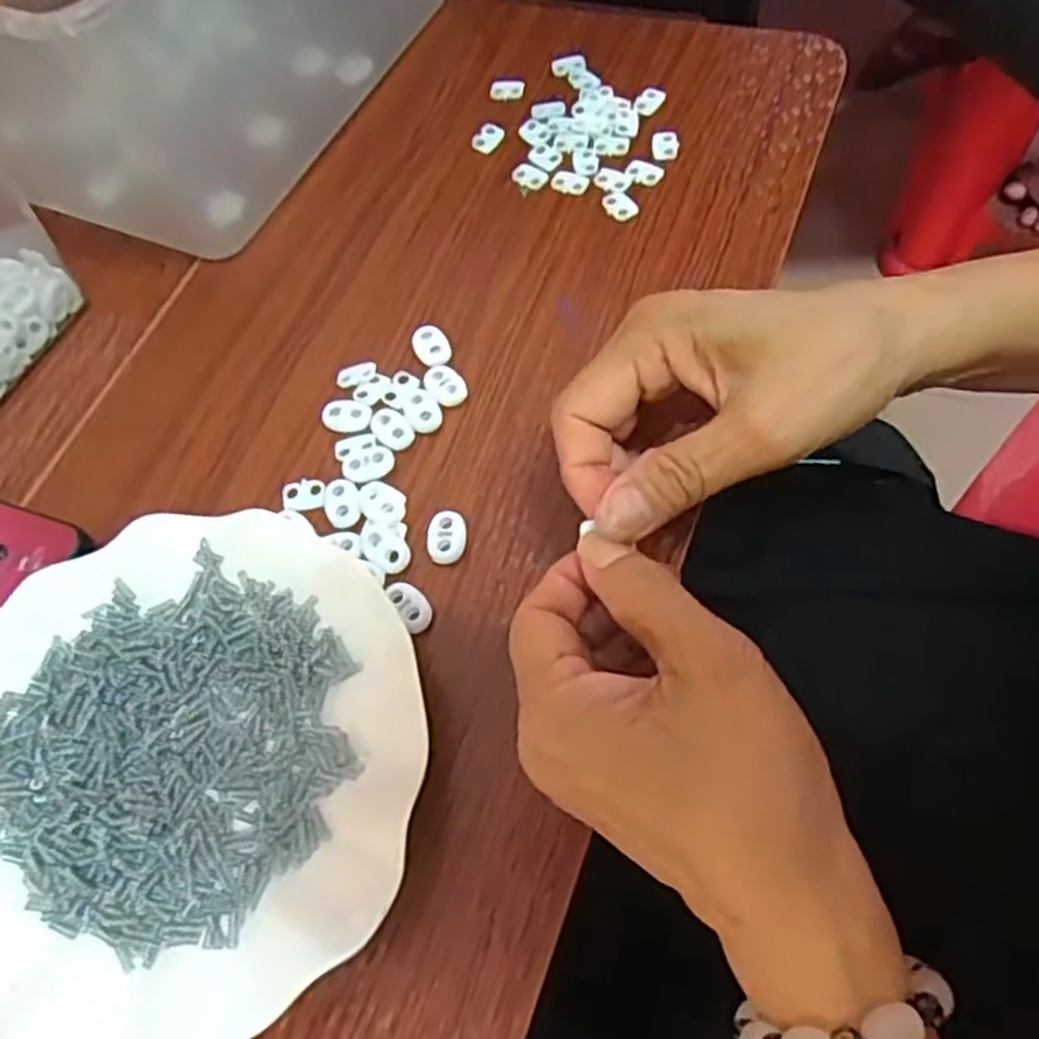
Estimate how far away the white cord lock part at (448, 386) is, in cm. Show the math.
Endpoints: (429, 368), (462, 403)
Actual size ~ 2.2 cm
Apparent size = sqrt((462 - 429)**2 + (403 - 368)**2) = 48 px
Focal length ~ 820 px
Depth = focal length * actual size / apparent size = 820 * 2.2 / 48 = 37.6 cm
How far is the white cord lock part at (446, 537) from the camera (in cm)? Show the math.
Endpoints: (447, 509), (447, 566)
Actual size ~ 2.3 cm
Apparent size = 566 - 509 = 57 px
Depth = focal length * actual size / apparent size = 820 * 2.3 / 57 = 33.1 cm
